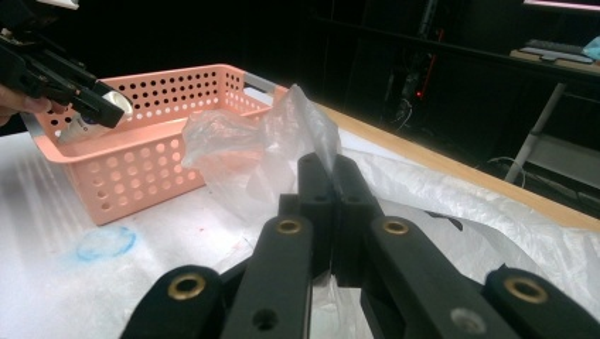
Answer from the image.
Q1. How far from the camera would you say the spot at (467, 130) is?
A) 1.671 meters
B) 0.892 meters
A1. A)

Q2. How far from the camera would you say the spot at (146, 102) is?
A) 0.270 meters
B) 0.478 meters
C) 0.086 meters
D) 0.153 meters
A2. B)

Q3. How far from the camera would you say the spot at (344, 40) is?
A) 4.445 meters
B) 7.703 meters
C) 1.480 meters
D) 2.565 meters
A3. C)

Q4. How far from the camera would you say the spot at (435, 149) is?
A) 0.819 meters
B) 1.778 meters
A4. B)

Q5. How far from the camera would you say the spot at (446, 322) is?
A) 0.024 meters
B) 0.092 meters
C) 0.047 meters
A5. C)

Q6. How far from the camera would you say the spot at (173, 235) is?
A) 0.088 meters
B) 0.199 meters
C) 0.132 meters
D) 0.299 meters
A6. D)

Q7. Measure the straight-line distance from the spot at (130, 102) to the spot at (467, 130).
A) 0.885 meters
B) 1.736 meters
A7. B)

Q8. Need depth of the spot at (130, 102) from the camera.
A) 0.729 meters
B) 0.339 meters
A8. B)

